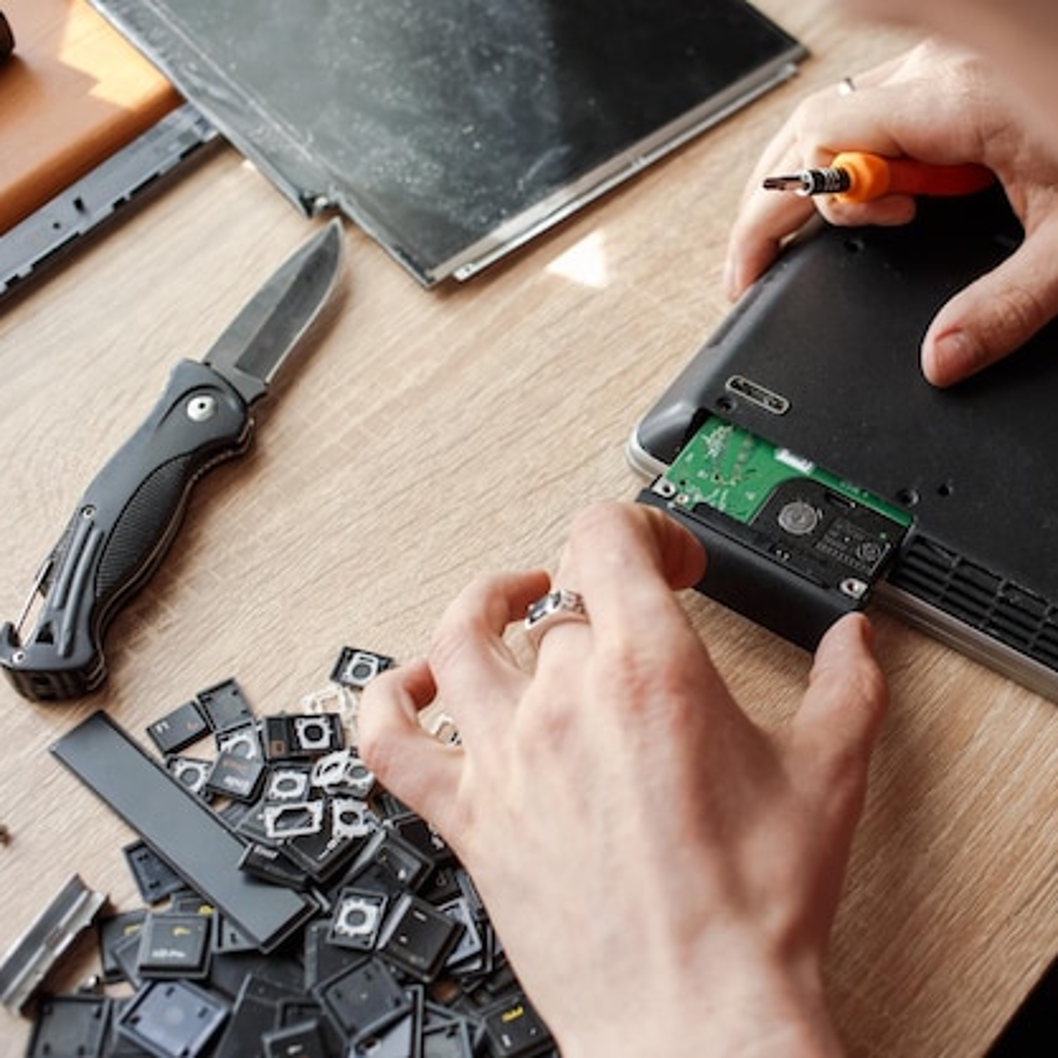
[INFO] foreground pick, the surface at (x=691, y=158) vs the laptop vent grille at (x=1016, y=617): The laptop vent grille at (x=1016, y=617)
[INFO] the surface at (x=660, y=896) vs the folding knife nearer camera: The surface at (x=660, y=896)
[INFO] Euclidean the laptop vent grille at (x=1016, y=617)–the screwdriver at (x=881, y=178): 0.161 metres
